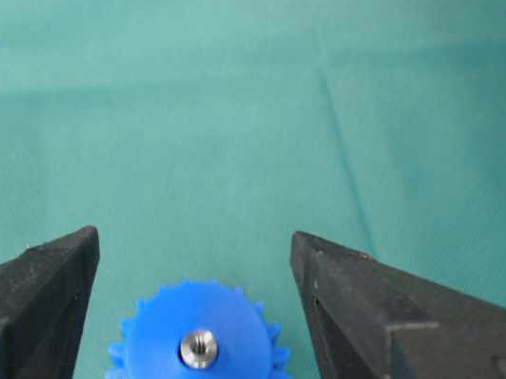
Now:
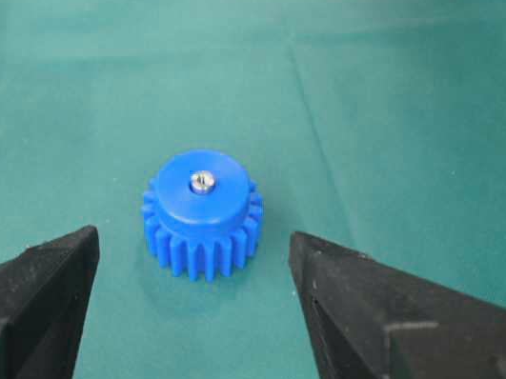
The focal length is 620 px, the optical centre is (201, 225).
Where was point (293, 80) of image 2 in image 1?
[327, 124]
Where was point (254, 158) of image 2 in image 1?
[275, 254]
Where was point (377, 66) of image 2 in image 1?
[446, 102]
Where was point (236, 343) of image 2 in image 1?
out of view
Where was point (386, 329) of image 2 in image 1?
on the gripper
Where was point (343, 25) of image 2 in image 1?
[395, 37]
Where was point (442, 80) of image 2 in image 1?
out of view
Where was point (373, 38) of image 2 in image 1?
[437, 58]
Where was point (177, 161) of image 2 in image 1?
[160, 298]
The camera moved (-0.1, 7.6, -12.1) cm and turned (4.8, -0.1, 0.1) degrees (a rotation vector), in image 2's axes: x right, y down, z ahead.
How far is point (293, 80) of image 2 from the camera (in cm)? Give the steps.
Match in image 1: (327, 124)
Lens distortion: small
Without the rotation = (327, 124) rotated by (-4.8, 0.1, -0.1) degrees = (327, 176)
Shift in y = 176 - 80 = 96 px
Pixels from centre = 176 - 225 = -49 px
Depth = (focal length × move down - pixels from centre × move ahead) / shift = (620 × 7.6 - (-49) × (-12.1)) / 96 = (4712 - 592.9) / 96 = 4119.1 / 96 = 42.9 cm
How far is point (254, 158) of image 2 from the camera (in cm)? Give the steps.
Match in image 1: (275, 254)
Lens distortion: small
Without the rotation = (275, 254) rotated by (-4.8, 0.1, -0.1) degrees = (277, 306)
Shift in y = 306 - 158 = 148 px
Pixels from centre = 306 - 225 = 81 px
Depth = (focal length × move down - pixels from centre × move ahead) / shift = (620 × 7.6 - 81 × (-12.1)) / 148 = (4712 - (-980.1)) / 148 = 5692.1 / 148 = 38.5 cm
